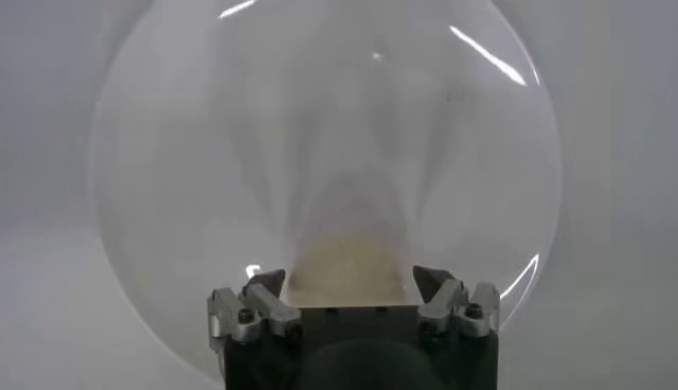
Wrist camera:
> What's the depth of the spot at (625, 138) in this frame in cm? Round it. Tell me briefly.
Seen from the camera, the spot at (625, 138) lies at a depth of 28 cm.
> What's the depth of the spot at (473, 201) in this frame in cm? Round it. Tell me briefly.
Seen from the camera, the spot at (473, 201) lies at a depth of 26 cm.
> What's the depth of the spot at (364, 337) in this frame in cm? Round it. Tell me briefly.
Seen from the camera, the spot at (364, 337) lies at a depth of 15 cm.
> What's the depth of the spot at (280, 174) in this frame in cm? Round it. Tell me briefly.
Seen from the camera, the spot at (280, 174) lies at a depth of 25 cm.
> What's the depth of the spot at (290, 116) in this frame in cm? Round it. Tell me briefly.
Seen from the camera, the spot at (290, 116) lies at a depth of 25 cm.
